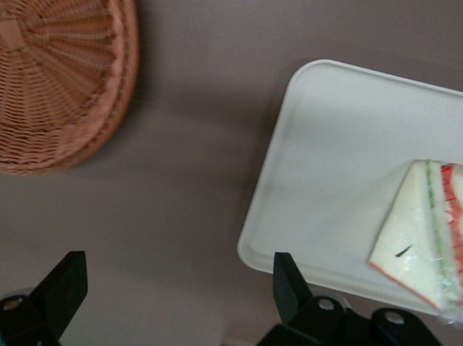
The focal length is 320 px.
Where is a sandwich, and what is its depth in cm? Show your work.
Pixel: (426, 231)
Endpoints: (417, 160), (417, 294)
Size in the image = 294 - 160 = 134 px
True size ≈ 13.7 cm
Depth = focal length × true size / size in the image = 320 × 13.7 / 134 = 32.7 cm
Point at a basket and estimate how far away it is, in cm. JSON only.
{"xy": [15, 51], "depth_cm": 33.9}
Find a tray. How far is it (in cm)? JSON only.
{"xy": [327, 134], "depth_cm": 34.6}
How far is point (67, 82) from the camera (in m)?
0.347
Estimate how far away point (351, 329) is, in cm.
9.8
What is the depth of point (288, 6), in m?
0.308
